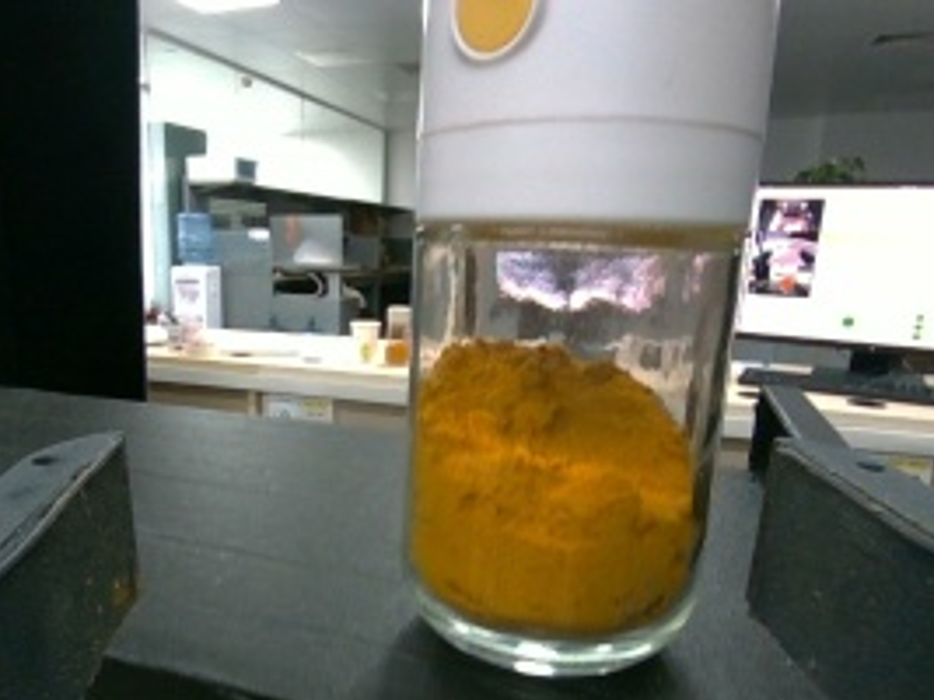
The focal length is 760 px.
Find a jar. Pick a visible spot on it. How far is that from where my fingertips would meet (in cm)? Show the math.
Where the fingertips would meet: pixel (431, 464), depth ≈ 11.2 cm
Jar: pixel (596, 99), depth ≈ 10.3 cm
Ahead = object depth - fingertip depth = 10.3 - 11.2 = -0.9 cm
Right of the fingertips ≈ 2.2 cm
Down from the fingertips ≈ -5.0 cm
Total distance = √(ahead² + right² + down²) = √((-0.9)² + 2.2² + (-5.0)²) = 5.5 cm
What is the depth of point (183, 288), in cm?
474.6
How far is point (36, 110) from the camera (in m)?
1.381
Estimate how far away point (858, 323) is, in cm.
149.0
